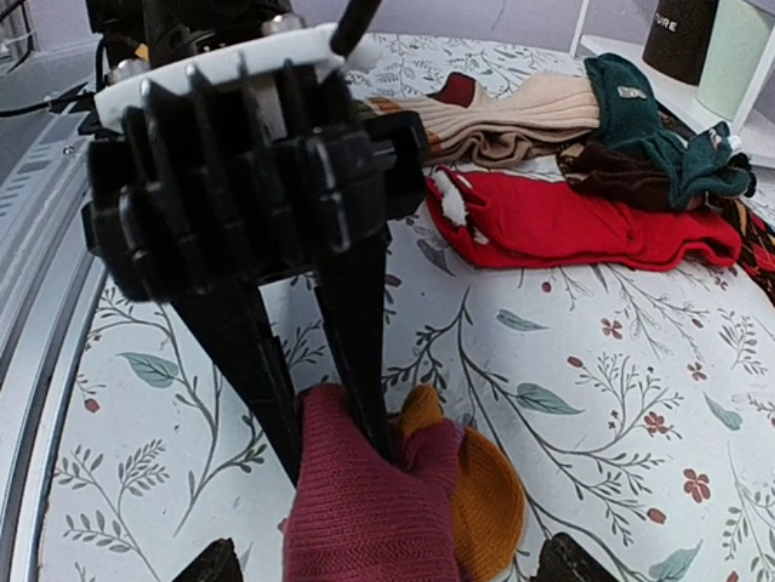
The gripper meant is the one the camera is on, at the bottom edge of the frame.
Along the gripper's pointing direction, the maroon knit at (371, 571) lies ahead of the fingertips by 1.0 cm.
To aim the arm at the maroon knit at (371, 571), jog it 0.5 cm left and 1.7 cm down.
